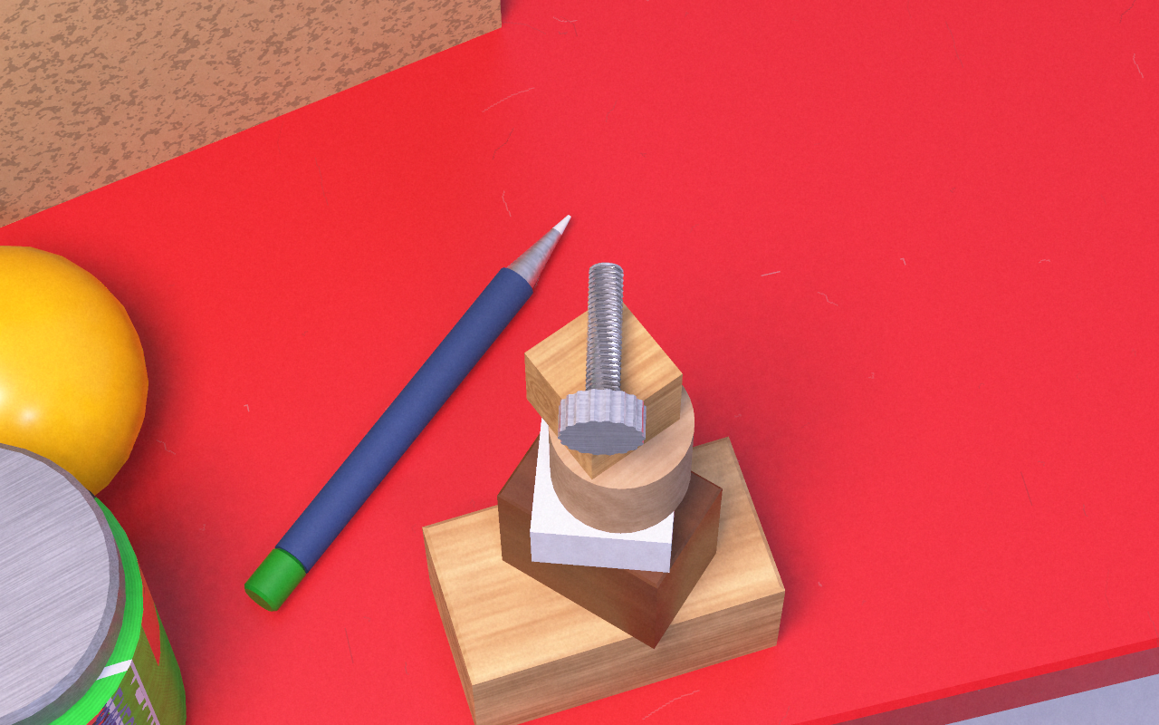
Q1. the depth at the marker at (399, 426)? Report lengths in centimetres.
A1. 83.6 cm

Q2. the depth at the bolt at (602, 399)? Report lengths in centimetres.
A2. 65.1 cm

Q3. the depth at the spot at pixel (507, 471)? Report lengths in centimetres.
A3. 84.2 cm

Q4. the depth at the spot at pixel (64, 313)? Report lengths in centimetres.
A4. 79.1 cm

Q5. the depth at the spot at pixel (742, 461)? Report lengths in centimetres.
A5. 84.3 cm

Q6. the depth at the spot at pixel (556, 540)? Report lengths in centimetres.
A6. 71.9 cm

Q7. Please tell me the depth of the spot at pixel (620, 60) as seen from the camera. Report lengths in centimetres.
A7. 89.7 cm

